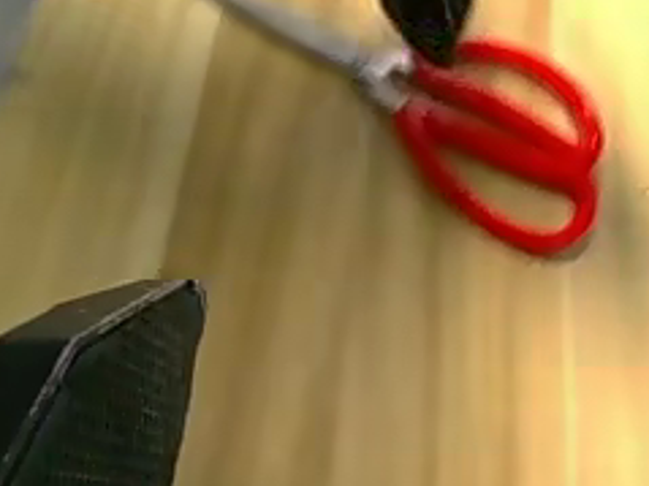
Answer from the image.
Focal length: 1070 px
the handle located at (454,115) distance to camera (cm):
39
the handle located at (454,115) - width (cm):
8
